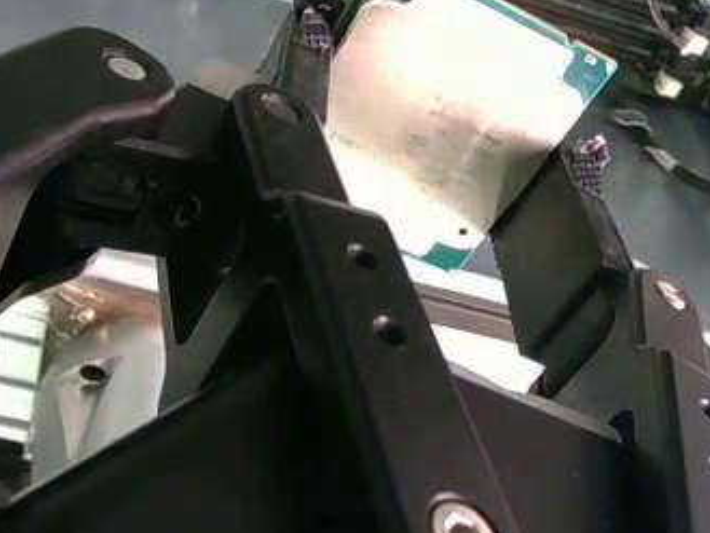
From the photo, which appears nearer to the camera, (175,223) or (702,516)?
(702,516)

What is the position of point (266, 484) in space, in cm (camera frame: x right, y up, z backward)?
(-0.7, -1.8, -7.3)

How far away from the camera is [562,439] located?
0.09m

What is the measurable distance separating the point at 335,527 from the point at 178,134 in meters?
0.06

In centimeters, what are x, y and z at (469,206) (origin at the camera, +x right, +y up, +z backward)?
(2.1, 1.1, -15.8)

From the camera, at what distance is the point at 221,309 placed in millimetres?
102

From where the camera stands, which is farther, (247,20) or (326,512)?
(247,20)

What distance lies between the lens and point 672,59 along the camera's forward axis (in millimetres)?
320

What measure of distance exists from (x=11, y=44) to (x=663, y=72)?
0.23 m

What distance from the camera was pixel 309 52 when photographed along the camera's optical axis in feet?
0.45

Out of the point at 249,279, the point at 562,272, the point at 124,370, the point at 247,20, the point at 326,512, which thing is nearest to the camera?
the point at 326,512

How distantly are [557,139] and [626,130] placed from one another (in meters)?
0.20

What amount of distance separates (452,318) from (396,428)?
0.15 meters

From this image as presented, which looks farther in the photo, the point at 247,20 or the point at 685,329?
the point at 247,20

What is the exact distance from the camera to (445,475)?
2.74 inches

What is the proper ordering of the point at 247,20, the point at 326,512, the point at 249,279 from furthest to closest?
the point at 247,20 > the point at 249,279 > the point at 326,512

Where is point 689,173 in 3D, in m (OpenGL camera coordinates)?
(0.123, 0.034, -0.311)

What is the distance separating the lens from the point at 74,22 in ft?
0.86

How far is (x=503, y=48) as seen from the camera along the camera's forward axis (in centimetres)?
14.1

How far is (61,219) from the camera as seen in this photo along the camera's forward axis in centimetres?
10.4

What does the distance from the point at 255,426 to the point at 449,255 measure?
9.3 centimetres

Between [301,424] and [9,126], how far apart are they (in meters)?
0.04

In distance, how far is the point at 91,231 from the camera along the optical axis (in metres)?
0.11
